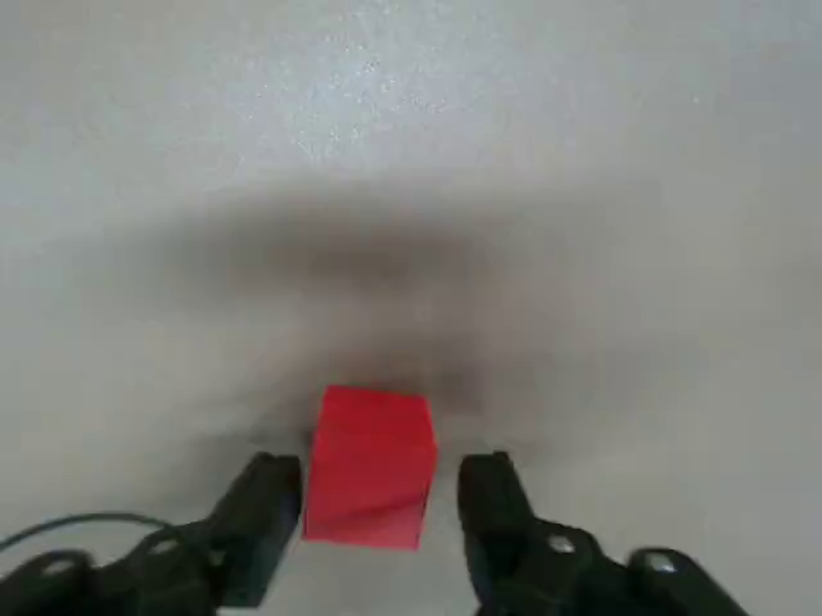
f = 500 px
<question>Could a parallel gripper set to 0.06 meters close around the red magnetic block at (x=375, y=445)? Reply YES or NO.</question>
<answer>YES</answer>
<question>The red magnetic block at (x=375, y=445) — depth? Reply in plain English.</question>
<answer>The red magnetic block at (x=375, y=445) appears at a camera distance of 0.134 meters.</answer>
